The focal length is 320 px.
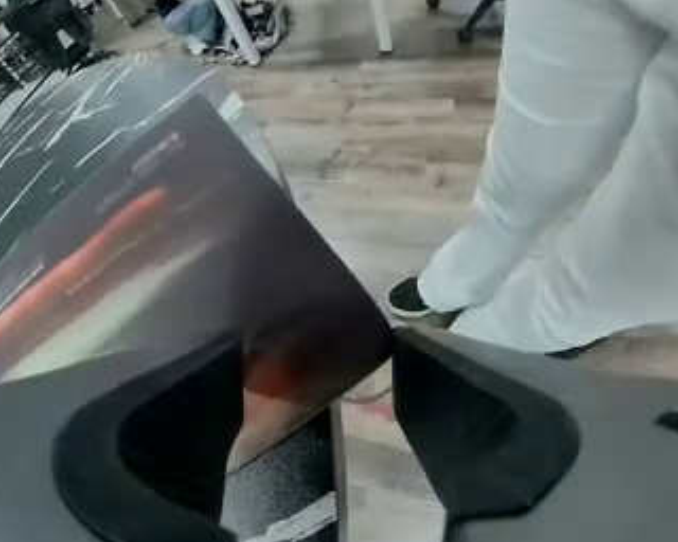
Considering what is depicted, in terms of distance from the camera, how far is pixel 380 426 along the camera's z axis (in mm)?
762

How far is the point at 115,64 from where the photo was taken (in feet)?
0.87

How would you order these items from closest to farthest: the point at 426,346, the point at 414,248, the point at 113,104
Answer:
1. the point at 426,346
2. the point at 113,104
3. the point at 414,248

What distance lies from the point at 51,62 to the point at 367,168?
2.74 m

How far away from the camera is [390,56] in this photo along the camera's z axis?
3.877ft

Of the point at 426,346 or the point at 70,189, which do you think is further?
the point at 70,189

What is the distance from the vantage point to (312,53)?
4.343ft

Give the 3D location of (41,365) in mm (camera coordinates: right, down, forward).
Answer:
(-163, 65, 143)

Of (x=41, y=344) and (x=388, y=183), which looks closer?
(x=41, y=344)

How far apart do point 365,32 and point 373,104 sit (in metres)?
0.57

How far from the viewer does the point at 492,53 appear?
104.9 cm

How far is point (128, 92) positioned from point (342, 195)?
0.81 metres

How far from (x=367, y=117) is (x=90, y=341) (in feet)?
3.78

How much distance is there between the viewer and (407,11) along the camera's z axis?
1282mm

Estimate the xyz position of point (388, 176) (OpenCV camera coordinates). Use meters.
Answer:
(0.162, -0.294, 0.979)

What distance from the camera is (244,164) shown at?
14.5cm

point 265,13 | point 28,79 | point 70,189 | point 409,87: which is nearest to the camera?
point 70,189

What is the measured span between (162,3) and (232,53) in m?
0.62

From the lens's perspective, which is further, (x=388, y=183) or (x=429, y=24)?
(x=429, y=24)

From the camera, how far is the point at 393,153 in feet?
3.29

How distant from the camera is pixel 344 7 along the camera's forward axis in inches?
56.57

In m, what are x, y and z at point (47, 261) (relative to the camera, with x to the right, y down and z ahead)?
(-0.183, 0.006, 0.161)

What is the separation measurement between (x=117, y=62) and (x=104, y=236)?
27.7cm
